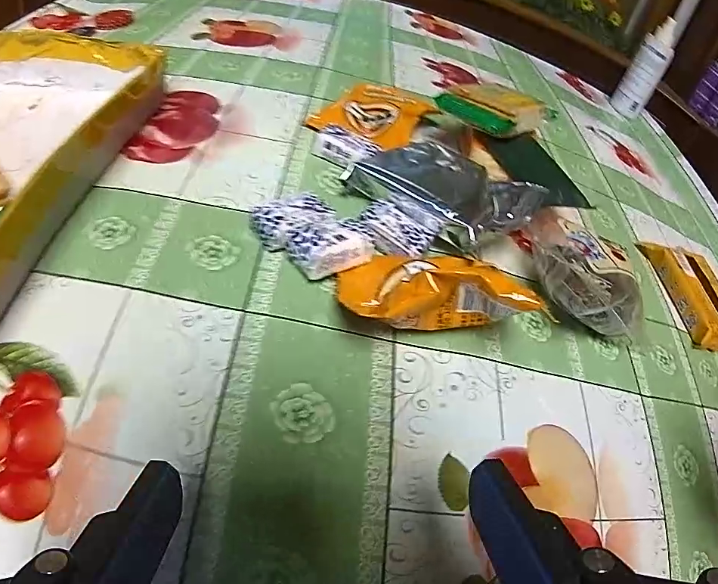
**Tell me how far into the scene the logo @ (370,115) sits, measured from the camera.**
28.8 cm

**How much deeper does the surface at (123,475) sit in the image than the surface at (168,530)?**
3.3 cm

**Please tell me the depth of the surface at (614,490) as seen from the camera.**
16.8 cm

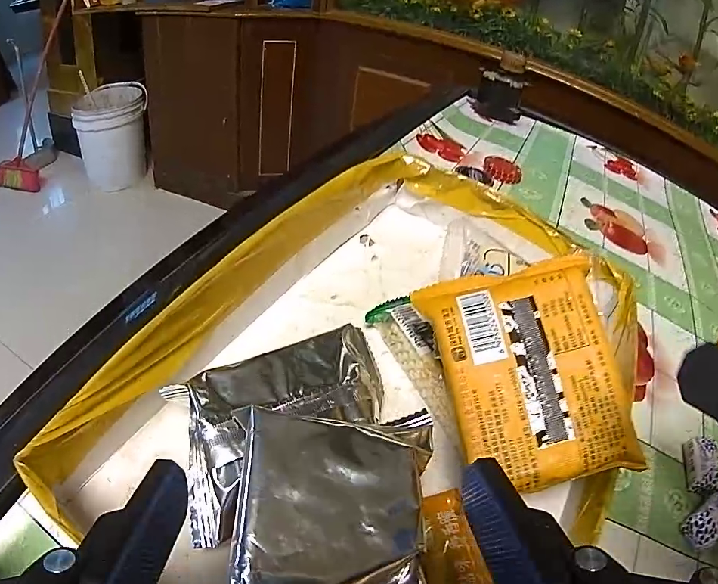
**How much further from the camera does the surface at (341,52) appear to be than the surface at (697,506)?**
109.4 cm

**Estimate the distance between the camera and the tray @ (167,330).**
17.9 cm

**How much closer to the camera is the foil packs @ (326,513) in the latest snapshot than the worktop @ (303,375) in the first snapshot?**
3.6 cm

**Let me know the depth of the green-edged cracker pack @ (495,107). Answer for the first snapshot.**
25.8 cm

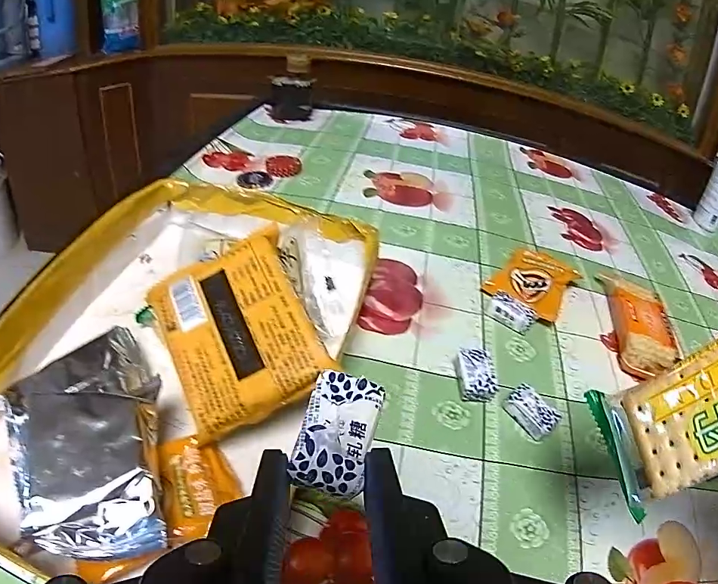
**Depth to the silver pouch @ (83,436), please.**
17.0 cm

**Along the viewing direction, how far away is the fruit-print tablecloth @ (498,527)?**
20.9 cm

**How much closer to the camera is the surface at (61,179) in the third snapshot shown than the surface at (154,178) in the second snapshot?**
42.6 cm

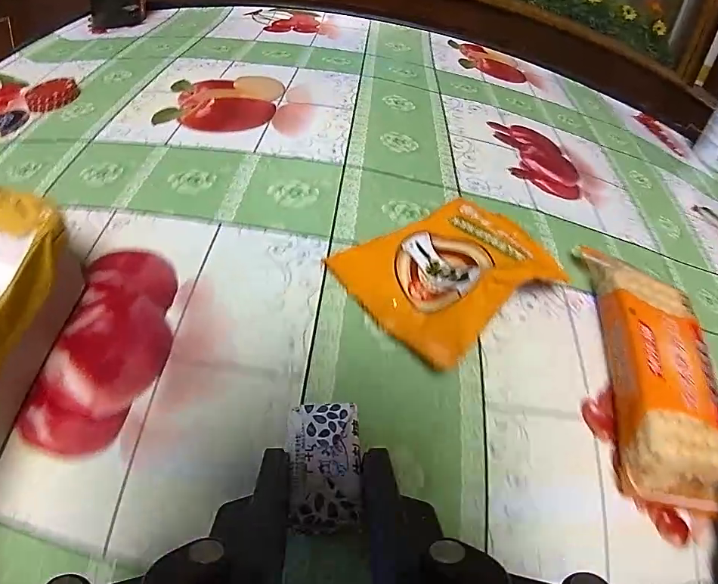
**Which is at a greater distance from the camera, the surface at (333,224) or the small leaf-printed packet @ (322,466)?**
the surface at (333,224)

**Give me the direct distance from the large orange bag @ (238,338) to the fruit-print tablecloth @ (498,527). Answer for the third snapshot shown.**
16.3 cm

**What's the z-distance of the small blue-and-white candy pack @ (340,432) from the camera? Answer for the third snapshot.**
12.2 cm

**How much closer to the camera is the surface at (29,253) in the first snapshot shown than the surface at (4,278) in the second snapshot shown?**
112.4 cm

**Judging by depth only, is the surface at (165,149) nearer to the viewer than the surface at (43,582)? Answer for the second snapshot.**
no

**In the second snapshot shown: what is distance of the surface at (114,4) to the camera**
132.0 cm

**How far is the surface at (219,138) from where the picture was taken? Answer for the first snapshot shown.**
25.0 cm

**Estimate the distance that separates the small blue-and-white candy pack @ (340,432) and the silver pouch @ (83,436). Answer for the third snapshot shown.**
12.7 cm

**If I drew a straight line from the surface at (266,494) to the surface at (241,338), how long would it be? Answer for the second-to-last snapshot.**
13.2 cm

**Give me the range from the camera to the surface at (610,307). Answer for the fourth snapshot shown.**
18.3 cm

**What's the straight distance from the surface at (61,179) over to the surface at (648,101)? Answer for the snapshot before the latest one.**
194.9 cm

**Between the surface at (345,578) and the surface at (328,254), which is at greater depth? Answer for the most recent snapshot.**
the surface at (328,254)

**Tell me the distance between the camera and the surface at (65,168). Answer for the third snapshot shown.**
131.8 cm

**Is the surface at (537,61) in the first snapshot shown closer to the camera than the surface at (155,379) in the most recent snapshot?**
no

